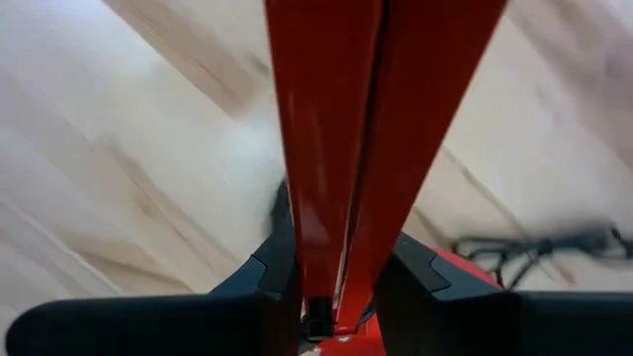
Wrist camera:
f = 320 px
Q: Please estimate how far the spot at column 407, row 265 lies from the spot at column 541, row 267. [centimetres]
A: 24.1 centimeters.
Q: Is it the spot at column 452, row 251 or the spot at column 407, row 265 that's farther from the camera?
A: The spot at column 452, row 251.
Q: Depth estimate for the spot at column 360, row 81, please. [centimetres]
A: 4.1 centimeters.
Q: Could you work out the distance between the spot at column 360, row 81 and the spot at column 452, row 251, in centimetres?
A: 24.4 centimeters.
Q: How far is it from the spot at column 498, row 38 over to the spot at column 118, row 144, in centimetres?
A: 29.0 centimeters.
